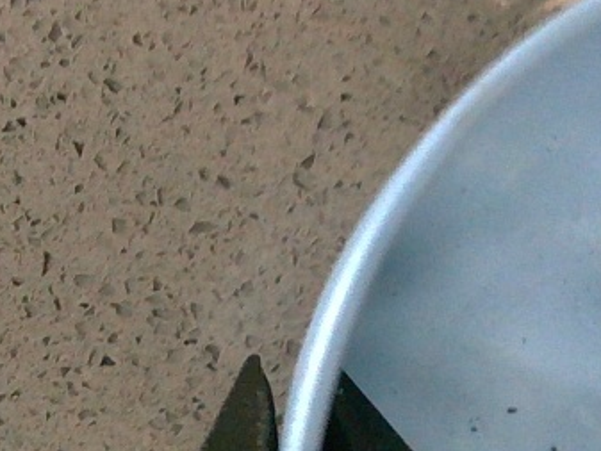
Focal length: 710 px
I'd like the distance from the camera to point (434, 419).
(a) 62 millimetres
(b) 123 millimetres
(c) 244 millimetres
Answer: (b) 123 millimetres
what depth is point (377, 38) at
(a) 68 millimetres
(b) 145 millimetres
Answer: (b) 145 millimetres
Report the depth value at point (54, 63).
(a) 127 millimetres
(b) 196 millimetres
(c) 469 millimetres
(d) 303 millimetres
Answer: (a) 127 millimetres
Depth estimate for point (512, 321), please.
(a) 200 millimetres
(b) 128 millimetres
Answer: (b) 128 millimetres
What is the true 3D distance from point (512, 321) to point (113, 90)?
(a) 82 millimetres
(b) 138 millimetres
(c) 49 millimetres
Answer: (a) 82 millimetres
Camera distance of point (72, 202)?
(a) 78 millimetres
(b) 50 millimetres
(c) 124 millimetres
(d) 32 millimetres
Answer: (c) 124 millimetres
Depth to point (113, 90), please.
(a) 129 millimetres
(b) 73 millimetres
Answer: (a) 129 millimetres
